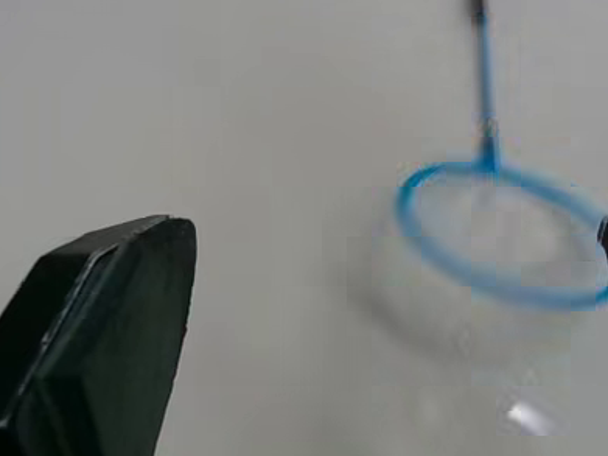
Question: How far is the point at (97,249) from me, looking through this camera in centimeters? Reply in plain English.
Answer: Measured from the camera, the point at (97,249) is 7.3 cm away.

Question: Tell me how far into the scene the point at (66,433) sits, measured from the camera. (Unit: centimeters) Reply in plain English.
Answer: The point at (66,433) is at a depth of 6.2 cm.

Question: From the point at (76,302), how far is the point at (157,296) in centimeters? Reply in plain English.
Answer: The point at (157,296) lies at a distance from the point at (76,302) of about 1.7 cm.

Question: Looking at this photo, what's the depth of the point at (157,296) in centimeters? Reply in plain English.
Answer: The depth of the point at (157,296) is 8.1 cm.

